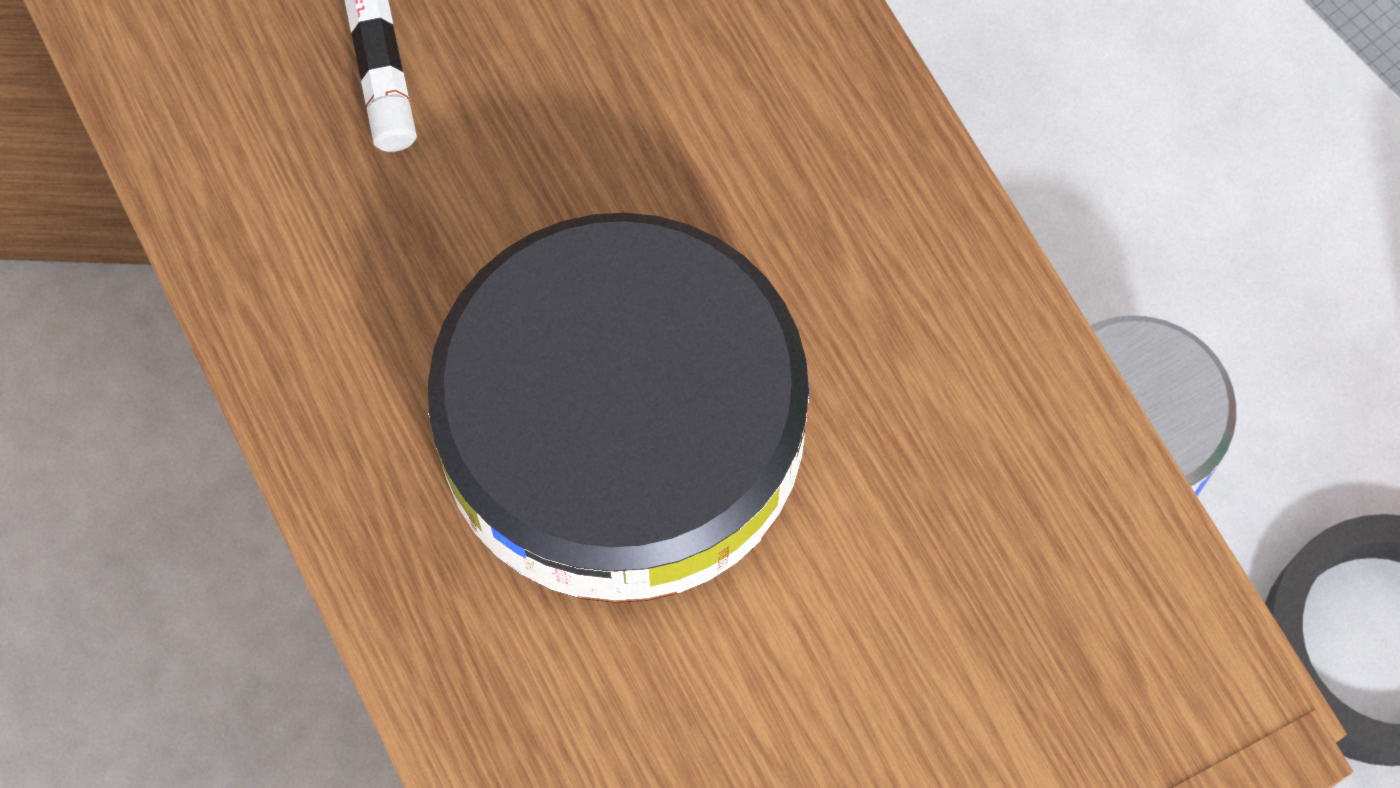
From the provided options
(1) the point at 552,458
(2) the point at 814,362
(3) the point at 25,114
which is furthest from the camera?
(3) the point at 25,114

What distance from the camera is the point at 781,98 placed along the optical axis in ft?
1.89

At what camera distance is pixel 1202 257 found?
102.2cm

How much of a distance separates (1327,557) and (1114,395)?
17.21 inches

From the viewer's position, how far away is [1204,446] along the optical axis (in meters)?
0.88

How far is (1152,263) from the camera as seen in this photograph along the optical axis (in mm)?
1021

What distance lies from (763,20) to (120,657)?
0.50 meters

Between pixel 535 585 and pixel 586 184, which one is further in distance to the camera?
pixel 586 184

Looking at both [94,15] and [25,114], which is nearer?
[94,15]

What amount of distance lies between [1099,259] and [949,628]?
519mm

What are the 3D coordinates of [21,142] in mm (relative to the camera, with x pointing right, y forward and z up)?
(-266, 906, 98)

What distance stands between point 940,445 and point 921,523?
0.02m

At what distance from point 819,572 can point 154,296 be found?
0.56m

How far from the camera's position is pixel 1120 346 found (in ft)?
2.92

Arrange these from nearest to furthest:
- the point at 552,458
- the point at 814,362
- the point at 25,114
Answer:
the point at 552,458, the point at 814,362, the point at 25,114

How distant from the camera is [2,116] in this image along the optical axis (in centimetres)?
88.6

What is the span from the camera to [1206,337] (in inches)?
39.73

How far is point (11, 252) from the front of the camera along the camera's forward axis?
101.1cm

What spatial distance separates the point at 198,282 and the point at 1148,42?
612 mm

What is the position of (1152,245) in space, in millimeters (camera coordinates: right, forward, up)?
(200, 1024, 66)

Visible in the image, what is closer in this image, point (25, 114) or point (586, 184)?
point (586, 184)

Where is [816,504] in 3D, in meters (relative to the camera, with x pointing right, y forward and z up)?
(0.027, 0.539, -0.026)

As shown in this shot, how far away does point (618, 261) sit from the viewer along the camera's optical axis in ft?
1.71
